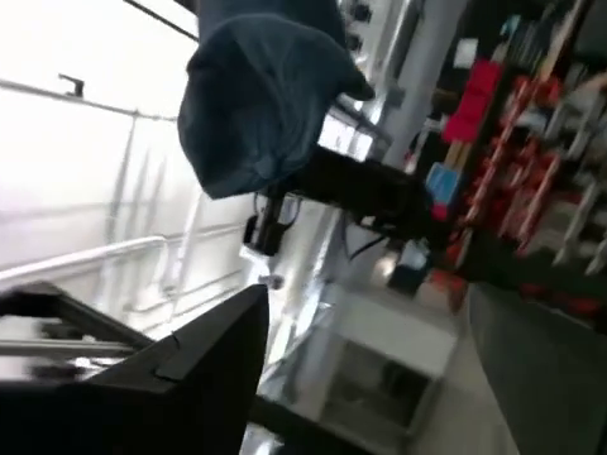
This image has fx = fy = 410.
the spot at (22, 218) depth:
2.27 m.
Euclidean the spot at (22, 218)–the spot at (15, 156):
0.35 m.
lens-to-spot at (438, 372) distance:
5.08 m.
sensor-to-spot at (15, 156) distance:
2.11 m.
